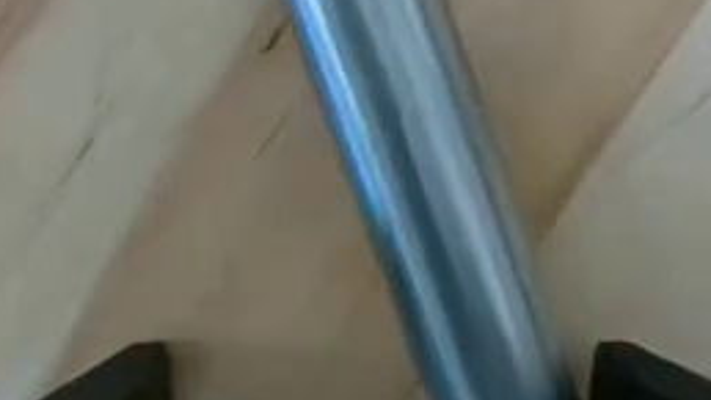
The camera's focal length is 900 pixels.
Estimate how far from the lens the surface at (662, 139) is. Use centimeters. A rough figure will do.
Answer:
10 cm
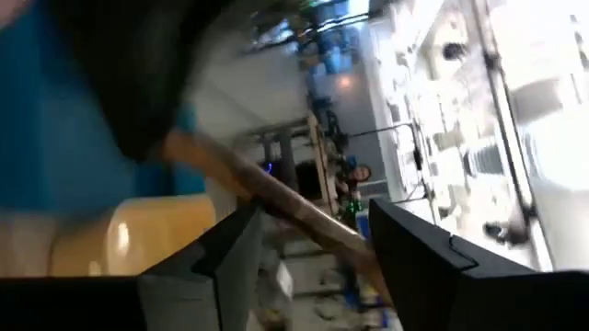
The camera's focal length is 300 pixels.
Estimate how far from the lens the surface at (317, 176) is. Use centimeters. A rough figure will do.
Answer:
308 cm
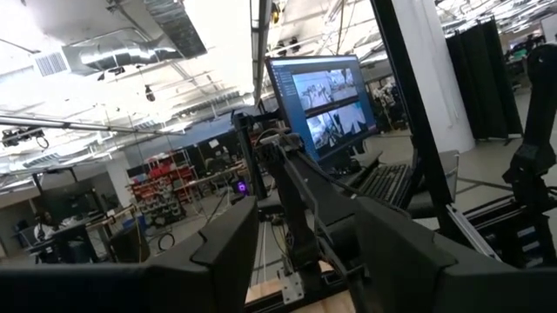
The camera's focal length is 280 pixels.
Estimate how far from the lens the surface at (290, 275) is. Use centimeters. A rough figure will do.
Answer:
76 cm
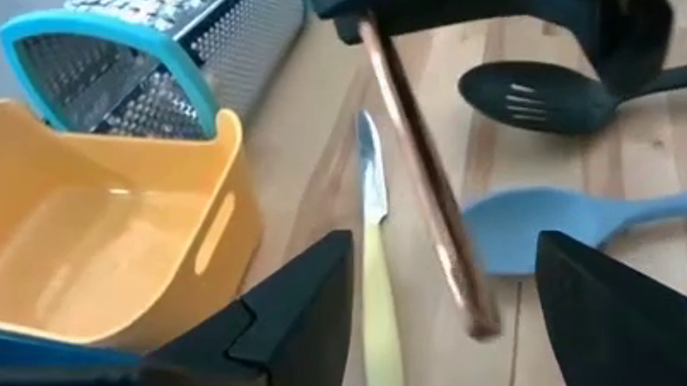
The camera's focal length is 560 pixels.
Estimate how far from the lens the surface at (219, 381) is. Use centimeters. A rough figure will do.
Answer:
5 cm
